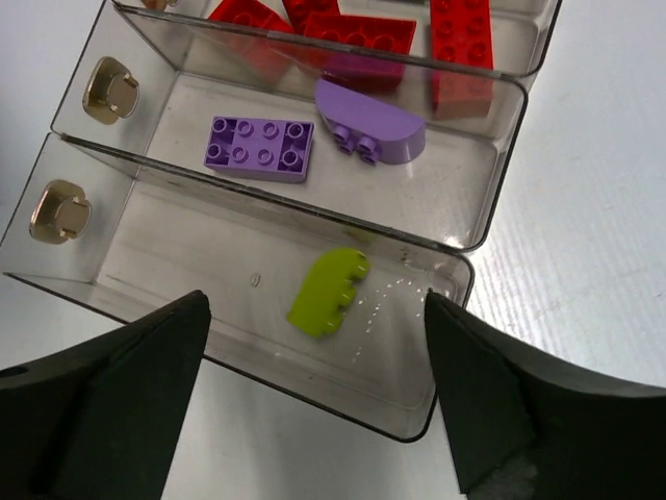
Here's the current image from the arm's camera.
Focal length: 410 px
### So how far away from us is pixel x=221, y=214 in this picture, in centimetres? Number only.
25.8

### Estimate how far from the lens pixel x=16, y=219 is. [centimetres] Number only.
21.5

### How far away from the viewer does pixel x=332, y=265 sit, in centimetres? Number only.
21.5

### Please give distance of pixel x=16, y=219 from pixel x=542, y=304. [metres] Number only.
0.281

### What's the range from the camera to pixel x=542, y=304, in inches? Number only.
8.3

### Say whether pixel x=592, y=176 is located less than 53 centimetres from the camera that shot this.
yes

